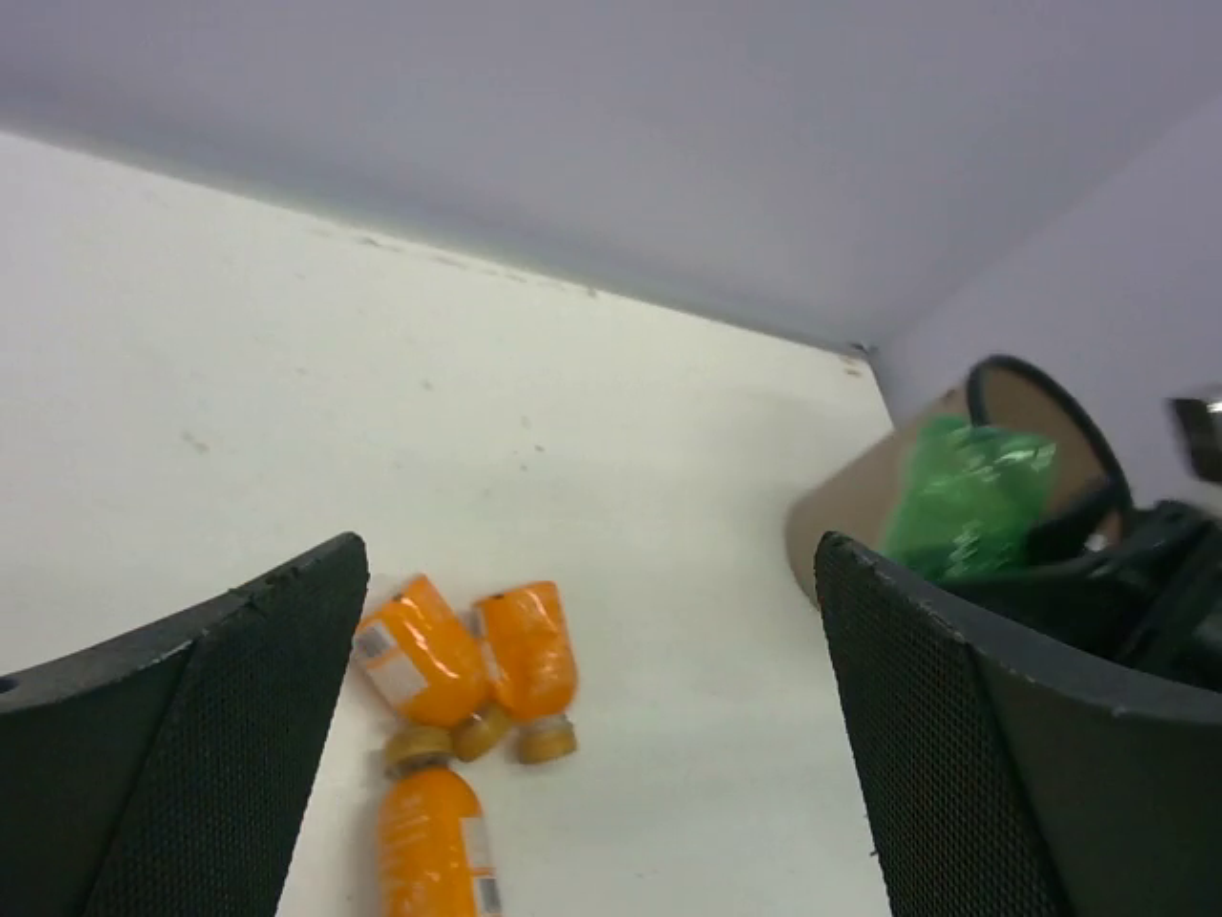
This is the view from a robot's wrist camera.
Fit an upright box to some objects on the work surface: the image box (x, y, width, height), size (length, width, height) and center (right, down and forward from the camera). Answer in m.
- orange pill bottle: [472, 581, 107, 183], [0.112, 0.052, 0.056], [-0.059, 0.150, 0.510] m

